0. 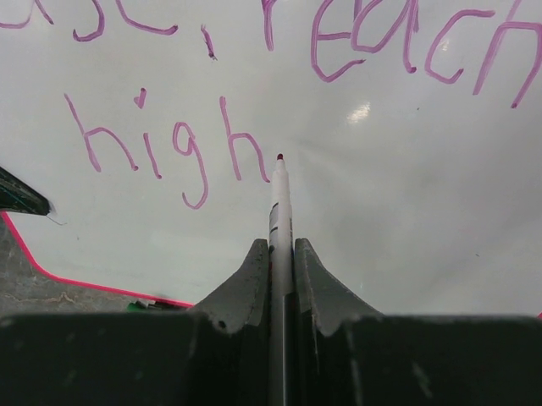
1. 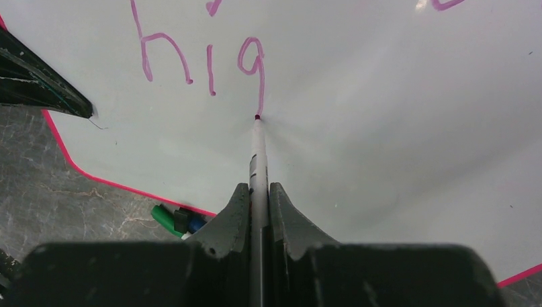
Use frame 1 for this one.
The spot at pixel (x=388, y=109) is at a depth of 16.1cm.
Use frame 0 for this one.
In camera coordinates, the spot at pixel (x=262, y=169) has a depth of 21.7cm.
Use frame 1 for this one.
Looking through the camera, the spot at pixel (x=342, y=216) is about 23.7cm away.
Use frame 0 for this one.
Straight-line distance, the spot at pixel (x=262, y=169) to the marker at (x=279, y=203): 6.0cm.
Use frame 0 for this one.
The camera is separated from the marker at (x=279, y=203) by 16.1cm.
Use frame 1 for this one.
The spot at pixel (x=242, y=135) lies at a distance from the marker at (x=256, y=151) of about 4.1cm.
